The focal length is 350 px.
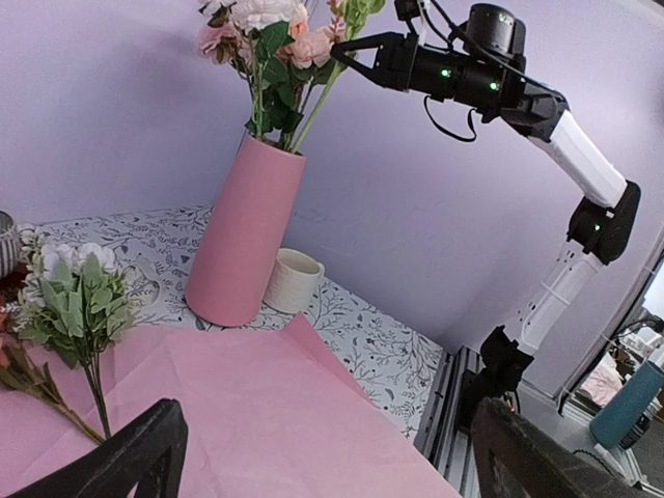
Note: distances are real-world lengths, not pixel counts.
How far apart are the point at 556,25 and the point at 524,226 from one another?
1.539 feet

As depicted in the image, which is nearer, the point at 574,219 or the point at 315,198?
the point at 574,219

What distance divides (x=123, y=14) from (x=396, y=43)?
1.522 feet

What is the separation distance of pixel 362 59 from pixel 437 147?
280 mm

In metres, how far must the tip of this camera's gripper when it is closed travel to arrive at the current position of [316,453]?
0.33

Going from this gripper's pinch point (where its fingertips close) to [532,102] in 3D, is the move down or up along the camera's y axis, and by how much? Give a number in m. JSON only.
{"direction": "up", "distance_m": 0.214}

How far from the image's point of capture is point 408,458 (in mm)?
398

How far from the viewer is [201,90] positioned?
0.70m

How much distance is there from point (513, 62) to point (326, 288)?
580mm

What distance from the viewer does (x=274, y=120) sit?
451mm

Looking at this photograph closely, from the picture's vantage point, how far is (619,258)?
594 millimetres

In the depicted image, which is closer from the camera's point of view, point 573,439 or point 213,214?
point 213,214

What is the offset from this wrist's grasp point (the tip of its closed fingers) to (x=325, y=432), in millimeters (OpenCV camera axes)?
(-4, 182, 305)

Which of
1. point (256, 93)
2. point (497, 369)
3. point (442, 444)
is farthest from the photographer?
point (497, 369)

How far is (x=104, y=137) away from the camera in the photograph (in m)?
0.55

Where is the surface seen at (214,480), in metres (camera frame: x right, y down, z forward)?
(-0.110, 0.229, 0.278)

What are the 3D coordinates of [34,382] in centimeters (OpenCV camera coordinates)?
(-29.9, 14.1, 25.5)

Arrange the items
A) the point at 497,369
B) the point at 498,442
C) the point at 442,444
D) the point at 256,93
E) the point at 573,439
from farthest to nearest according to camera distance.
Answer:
the point at 573,439 → the point at 497,369 → the point at 442,444 → the point at 256,93 → the point at 498,442

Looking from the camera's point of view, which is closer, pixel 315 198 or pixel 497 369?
pixel 497 369

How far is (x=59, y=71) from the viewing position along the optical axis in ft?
1.32

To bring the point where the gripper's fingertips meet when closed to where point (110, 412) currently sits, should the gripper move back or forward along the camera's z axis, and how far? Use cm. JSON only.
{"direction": "forward", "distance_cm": 19.5}

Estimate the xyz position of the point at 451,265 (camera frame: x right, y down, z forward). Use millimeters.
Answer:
(280, 47, 769)

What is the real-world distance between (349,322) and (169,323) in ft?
1.14

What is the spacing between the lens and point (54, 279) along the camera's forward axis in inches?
11.49

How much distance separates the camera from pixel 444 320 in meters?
0.79

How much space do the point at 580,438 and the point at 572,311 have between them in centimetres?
29.1

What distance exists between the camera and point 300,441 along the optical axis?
370 mm
